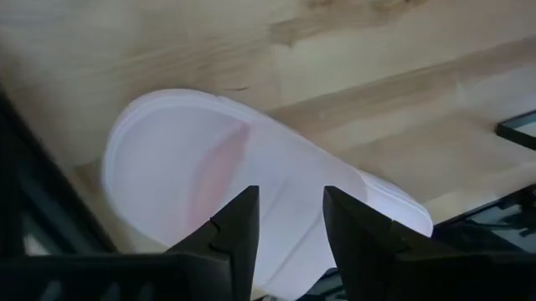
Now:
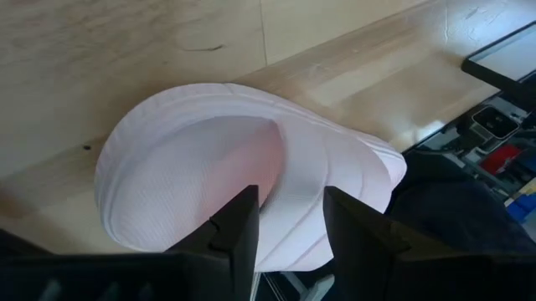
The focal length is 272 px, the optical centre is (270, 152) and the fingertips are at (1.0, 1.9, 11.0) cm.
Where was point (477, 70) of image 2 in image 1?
[519, 137]
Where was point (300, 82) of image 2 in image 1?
[312, 124]
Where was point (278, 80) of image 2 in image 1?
[291, 119]
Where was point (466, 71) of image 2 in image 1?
[503, 136]
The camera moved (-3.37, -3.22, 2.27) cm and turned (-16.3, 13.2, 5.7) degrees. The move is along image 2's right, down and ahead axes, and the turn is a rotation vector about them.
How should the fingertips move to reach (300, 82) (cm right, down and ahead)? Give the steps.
Match in image 1: (312, 124)
Lens distortion: small
Without the rotation = (312, 124) rotated by (16.3, -13.2, -5.7) degrees = (242, 40)
Shift in x = 242 − 300 = -58 px
Pixels from centre = 242 − 270 = -28 px
Depth = (focal length × move right − pixels from centre × move ahead) ÷ shift = (272 × (-3.37) − (-28) × 2.27) ÷ (-58) = (-916.64 − (-63.56)) ÷ (-58) = -853.08 ÷ (-58) = 14.7 cm
Right of the camera = (x − centre x) × depth ÷ focal length = (300 − 270) × 14.7 ÷ 272 = 1.6 cm
Down from the camera = (y − centre y) × depth ÷ focal length = (82 − 152) × 14.7 ÷ 272 = -3.8 cm
From the fingertips = (right, down, depth) − fingertips = (1.6, -3.8, 14.7) − (1.0, 1.9, 11.0) = (0.6, -5.7, 3.7) cm
Would the fingertips close on that exact spot? no
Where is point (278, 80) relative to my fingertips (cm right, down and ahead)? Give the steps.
Match in image 1: (291, 119)
Lens distortion: small
Without the rotation = (291, 119) rotated by (16.3, -13.2, -5.7) degrees = (219, 35)
Shift in x = 219 − 278 = -59 px
Pixels from centre = 219 − 270 = -51 px
Depth = (focal length × move right − pixels from centre × move ahead) ÷ shift = (272 × (-3.37) − (-51) × 2.27) ÷ (-59) = (-916.64 − (-115.77)) ÷ (-59) = -800.87 ÷ (-59) = 13.6 cm
Right of the camera = (x − centre x) × depth ÷ focal length = (278 − 270) × 13.6 ÷ 272 = 0.4 cm
Down from the camera = (y − centre y) × depth ÷ focal length = (80 − 152) × 13.6 ÷ 272 = -3.6 cm
From the fingertips = (right, down, depth) − fingertips = (0.4, -3.6, 13.6) − (1.0, 1.9, 11.0) = (-0.6, -5.5, 2.6) cm
Would the fingertips close on that exact spot? no
